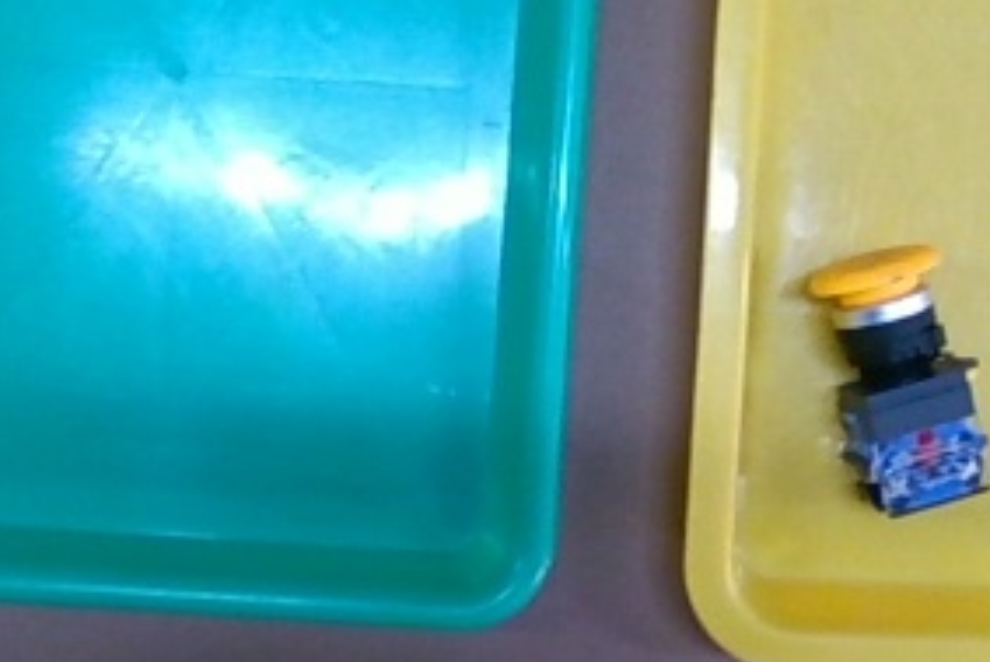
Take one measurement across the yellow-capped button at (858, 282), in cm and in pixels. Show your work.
Actual size ~ 3.8 cm
Edge pixels: (812, 296), (940, 260)
Size in the image = sqrt((940 - 812)**2 + (296 - 260)**2) = 133 px
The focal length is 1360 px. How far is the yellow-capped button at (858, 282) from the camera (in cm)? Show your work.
Distance = focal length * actual size / size in the image = 1360 * 3.8 / 133 = 38.9 cm
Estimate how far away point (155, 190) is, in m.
0.43
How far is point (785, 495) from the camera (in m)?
0.44
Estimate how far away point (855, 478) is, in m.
0.44
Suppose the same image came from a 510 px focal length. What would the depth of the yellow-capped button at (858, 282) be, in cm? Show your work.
Distance = focal length * actual size / size in the image = 510 * 3.8 / 133 = 14.6 cm
